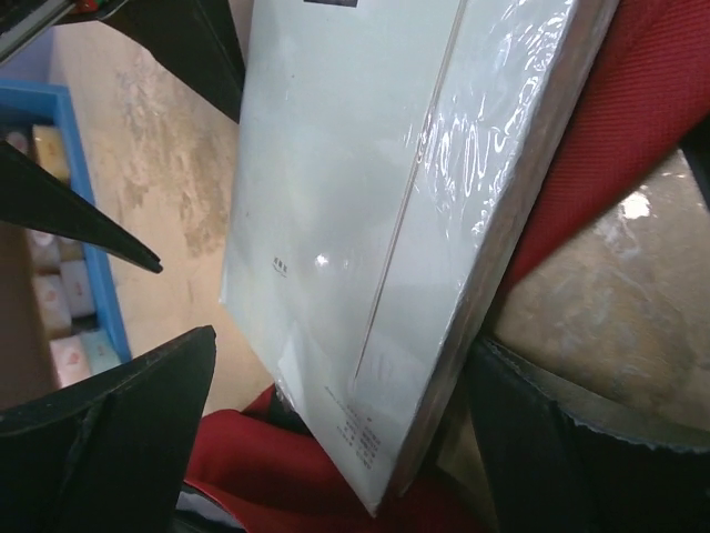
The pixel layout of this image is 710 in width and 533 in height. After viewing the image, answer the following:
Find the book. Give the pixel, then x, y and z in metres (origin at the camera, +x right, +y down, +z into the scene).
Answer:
(366, 222), at (0.001, -0.015, 0.139)

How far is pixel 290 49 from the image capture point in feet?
0.53

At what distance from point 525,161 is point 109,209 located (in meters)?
0.49

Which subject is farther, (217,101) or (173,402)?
(217,101)

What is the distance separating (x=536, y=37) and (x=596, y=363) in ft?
0.28

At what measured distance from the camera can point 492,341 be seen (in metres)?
0.13

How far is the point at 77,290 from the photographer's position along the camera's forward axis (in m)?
0.53

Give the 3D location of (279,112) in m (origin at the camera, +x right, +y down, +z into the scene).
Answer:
(-0.033, -0.063, 0.173)

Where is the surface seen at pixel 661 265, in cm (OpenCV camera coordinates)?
(7.4, -0.1, 10.6)

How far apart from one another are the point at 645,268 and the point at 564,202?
0.03 meters

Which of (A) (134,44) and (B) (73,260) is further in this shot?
(B) (73,260)

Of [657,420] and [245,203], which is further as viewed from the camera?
[245,203]

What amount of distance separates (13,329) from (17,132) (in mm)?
246

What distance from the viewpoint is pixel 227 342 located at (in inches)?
11.61

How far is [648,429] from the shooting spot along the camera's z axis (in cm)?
7.1

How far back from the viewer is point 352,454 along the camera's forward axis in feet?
0.52

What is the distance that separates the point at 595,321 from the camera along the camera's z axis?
0.12 meters

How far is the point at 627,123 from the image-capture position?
101 millimetres
